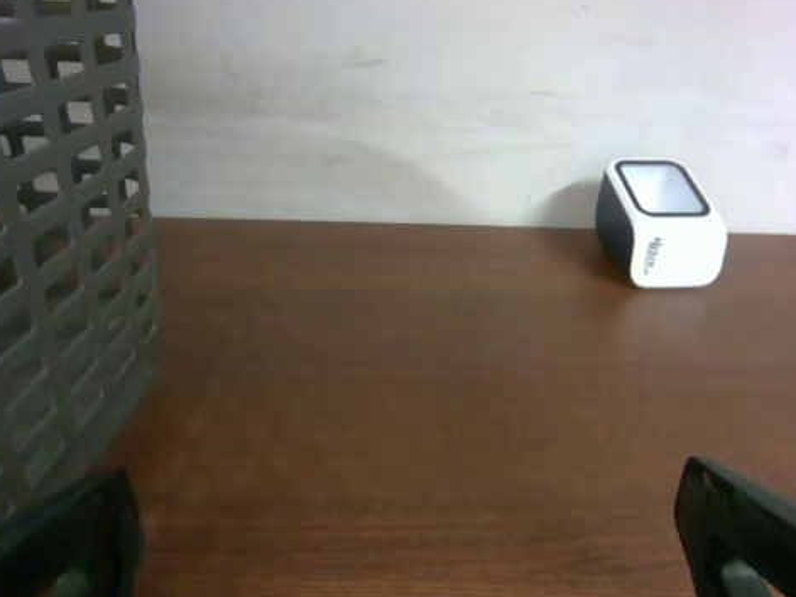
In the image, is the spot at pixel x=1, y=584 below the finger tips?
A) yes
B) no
A
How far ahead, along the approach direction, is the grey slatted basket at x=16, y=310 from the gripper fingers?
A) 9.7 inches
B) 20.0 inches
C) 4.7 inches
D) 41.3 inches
C
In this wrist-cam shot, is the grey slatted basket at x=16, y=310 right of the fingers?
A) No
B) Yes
A
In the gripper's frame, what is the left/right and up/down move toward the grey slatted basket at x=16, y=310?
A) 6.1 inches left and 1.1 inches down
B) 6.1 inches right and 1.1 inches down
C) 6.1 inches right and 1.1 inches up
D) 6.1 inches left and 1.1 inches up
A
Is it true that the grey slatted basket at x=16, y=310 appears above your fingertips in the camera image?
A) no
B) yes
B
